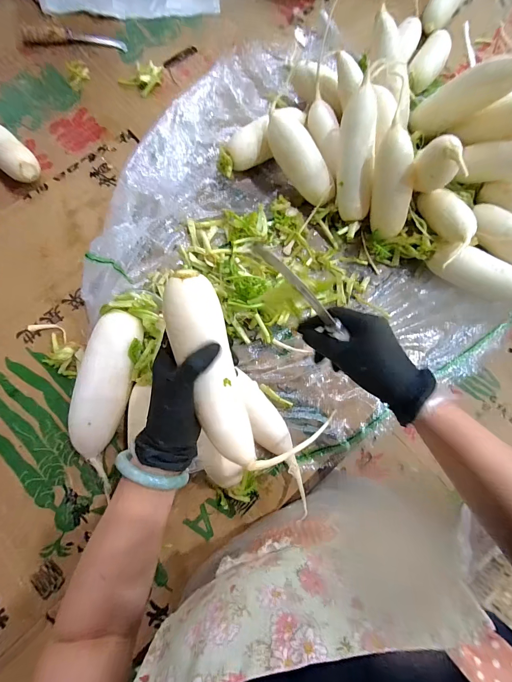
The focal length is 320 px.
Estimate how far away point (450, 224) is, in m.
0.47
